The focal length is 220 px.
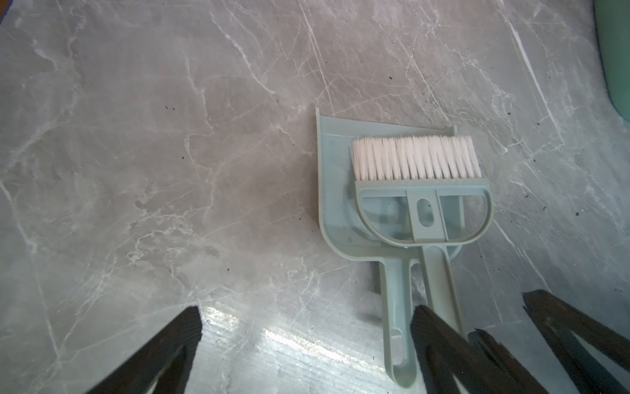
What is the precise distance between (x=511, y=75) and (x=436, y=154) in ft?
0.439

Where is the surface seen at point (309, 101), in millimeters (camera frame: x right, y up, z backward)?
(2, 76, -196)

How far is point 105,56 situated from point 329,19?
19.0 cm

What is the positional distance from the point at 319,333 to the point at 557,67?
350 millimetres

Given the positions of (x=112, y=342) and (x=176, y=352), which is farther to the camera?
(x=112, y=342)

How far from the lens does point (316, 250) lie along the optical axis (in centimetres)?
18.6

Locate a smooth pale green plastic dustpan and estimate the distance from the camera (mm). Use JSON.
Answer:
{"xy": [336, 190], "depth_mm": 193}

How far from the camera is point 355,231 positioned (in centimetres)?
19.2

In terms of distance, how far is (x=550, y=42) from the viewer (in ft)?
0.776

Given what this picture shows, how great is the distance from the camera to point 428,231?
0.172 meters

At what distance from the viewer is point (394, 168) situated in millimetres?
186

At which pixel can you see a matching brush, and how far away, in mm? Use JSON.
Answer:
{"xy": [423, 207], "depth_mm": 184}

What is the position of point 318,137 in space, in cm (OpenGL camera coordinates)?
(0.9, 4.6, -19.3)

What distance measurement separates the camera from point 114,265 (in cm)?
16.5

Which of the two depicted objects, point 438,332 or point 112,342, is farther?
point 112,342

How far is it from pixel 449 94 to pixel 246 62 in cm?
19.3

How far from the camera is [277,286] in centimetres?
17.9

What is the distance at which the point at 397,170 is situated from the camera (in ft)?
0.607
